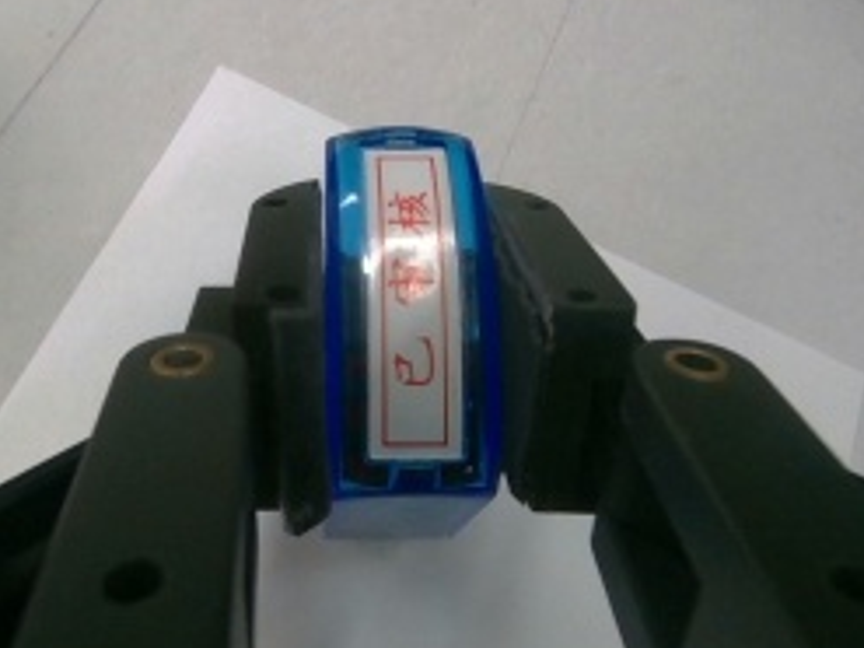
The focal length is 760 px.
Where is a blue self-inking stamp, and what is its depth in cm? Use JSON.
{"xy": [411, 257], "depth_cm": 8.1}
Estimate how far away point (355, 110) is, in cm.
15.8
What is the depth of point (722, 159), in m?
0.169
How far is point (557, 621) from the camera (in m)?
0.130
